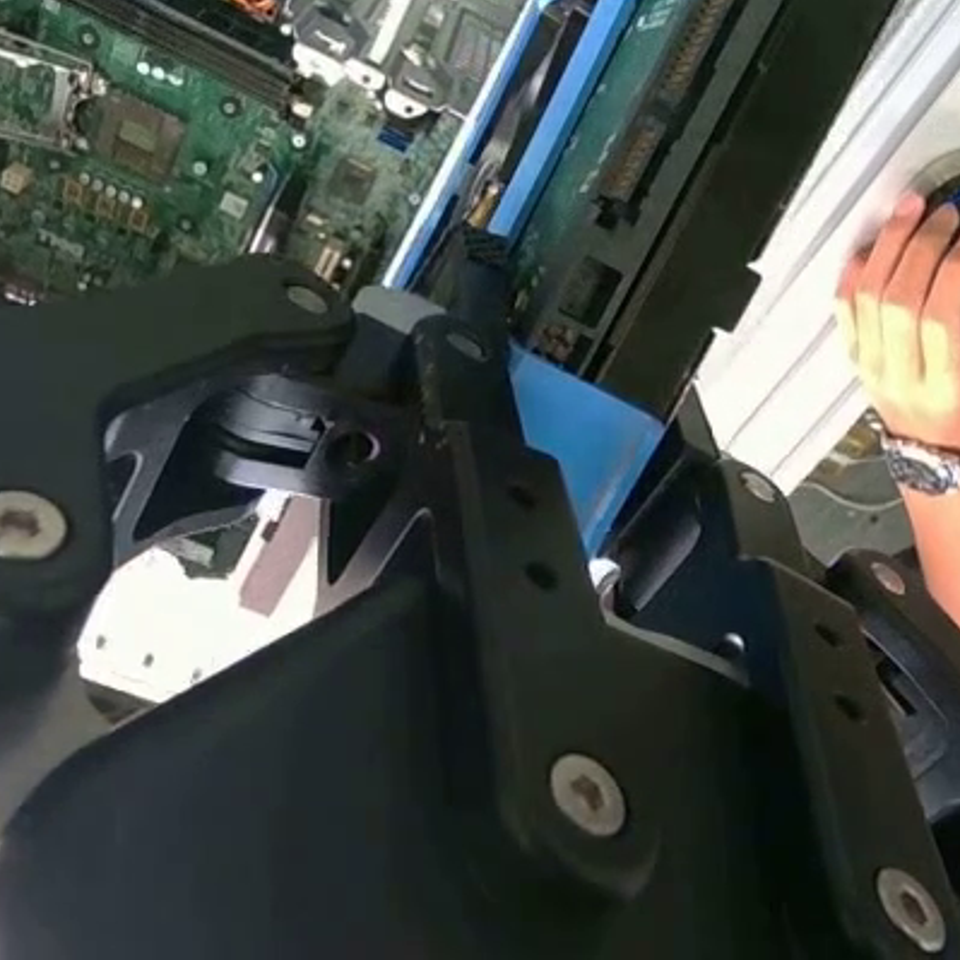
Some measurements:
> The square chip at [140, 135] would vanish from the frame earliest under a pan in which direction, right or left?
right
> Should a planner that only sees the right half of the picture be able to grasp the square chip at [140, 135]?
no
